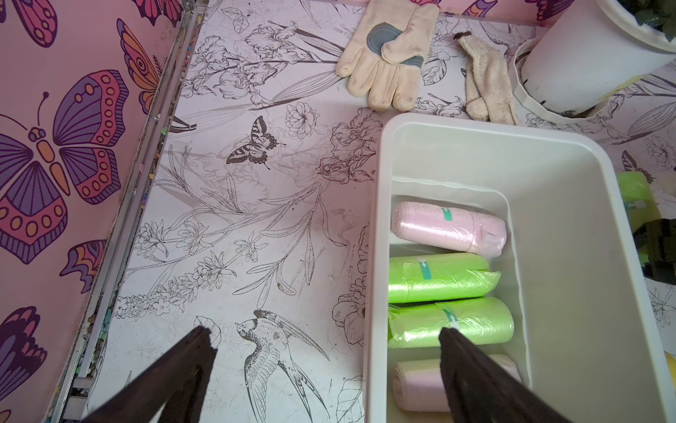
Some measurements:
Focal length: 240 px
Q: Tell me the horizontal and vertical moves to align the end effector with the storage box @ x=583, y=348.
A: Right: 229 millimeters, down: 112 millimeters
Q: What distance along the pointing axis separates the jaws from the green roll @ x=456, y=275?
A: 154 millimeters
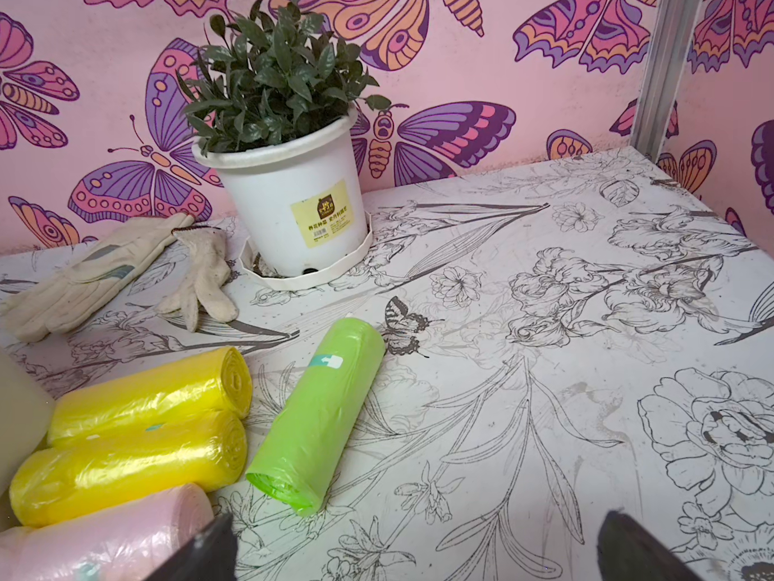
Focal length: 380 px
Q: What distance along the pointing axis separates the jaws from the green roll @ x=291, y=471?
A: 102 millimeters
